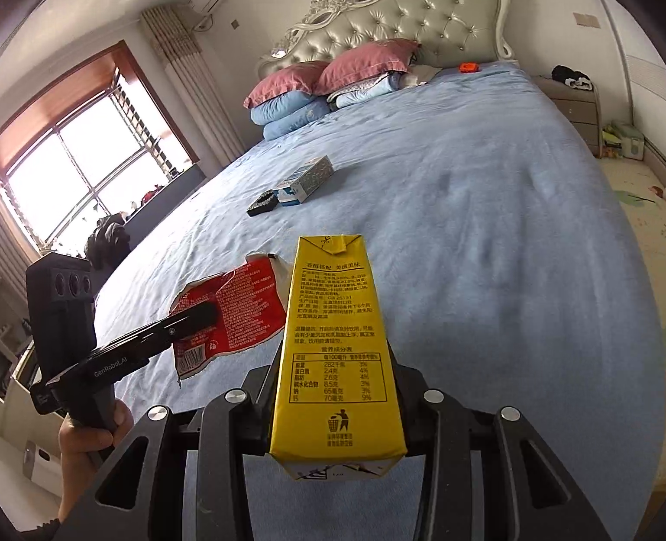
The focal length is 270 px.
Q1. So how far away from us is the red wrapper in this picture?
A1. 7.3 inches

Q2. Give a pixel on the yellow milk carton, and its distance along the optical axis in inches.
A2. column 335, row 349, 3.5 inches

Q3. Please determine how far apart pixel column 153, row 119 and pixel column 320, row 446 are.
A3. 115.5 inches

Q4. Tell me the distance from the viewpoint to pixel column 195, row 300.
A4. 7.4 inches

